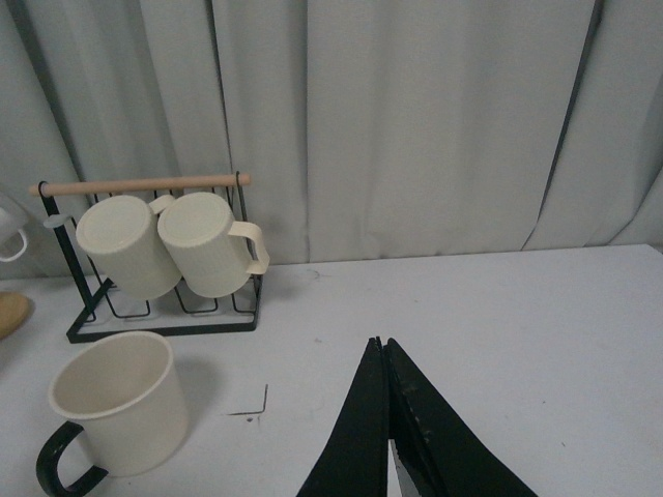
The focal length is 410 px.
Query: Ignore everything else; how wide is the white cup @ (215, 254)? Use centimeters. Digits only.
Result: 8.1
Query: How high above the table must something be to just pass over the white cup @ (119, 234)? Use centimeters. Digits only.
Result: 17.1
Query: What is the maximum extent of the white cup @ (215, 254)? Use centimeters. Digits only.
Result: 11.6
